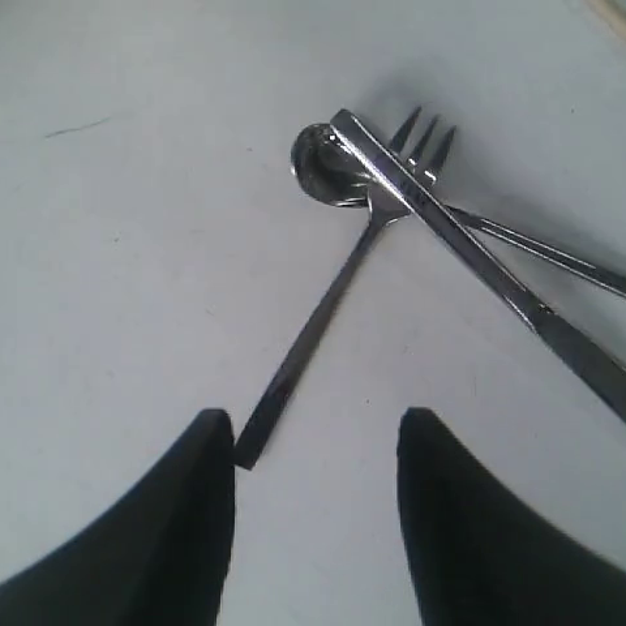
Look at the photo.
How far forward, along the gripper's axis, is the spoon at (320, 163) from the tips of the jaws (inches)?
5.9 inches
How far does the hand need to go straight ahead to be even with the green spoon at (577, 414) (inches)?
green spoon not found
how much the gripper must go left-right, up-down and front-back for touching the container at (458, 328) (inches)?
not in this picture
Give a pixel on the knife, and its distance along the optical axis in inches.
(504, 281), 9.9 inches
